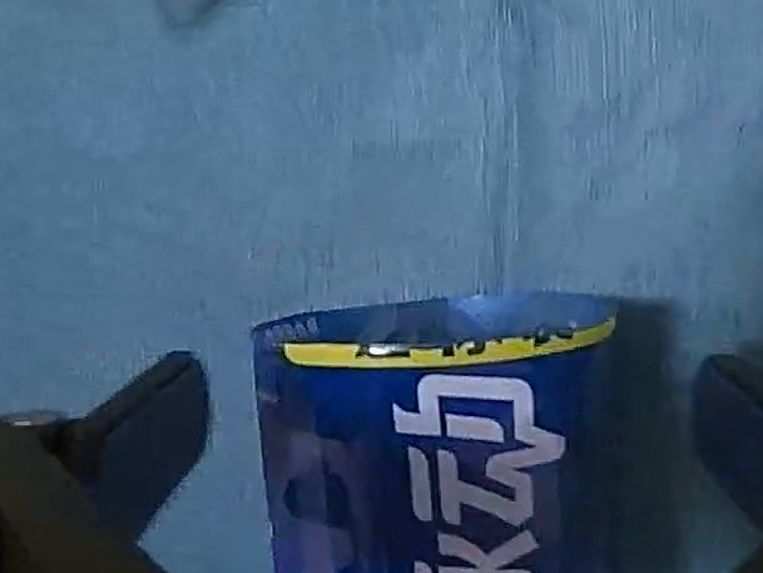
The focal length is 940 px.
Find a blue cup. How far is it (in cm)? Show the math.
Position in the image: (427, 431)
Endpoints: (263, 460), (593, 460)
Span in pixels = 593 - 263 = 330 px
Actual span ≈ 5.0 cm
Distance from the camera = focal length * actual span / span in pixels = 940 * 5.0 / 330 = 14.2 cm
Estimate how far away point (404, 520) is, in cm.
13.1
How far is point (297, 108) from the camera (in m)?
0.210
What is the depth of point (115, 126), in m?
0.231
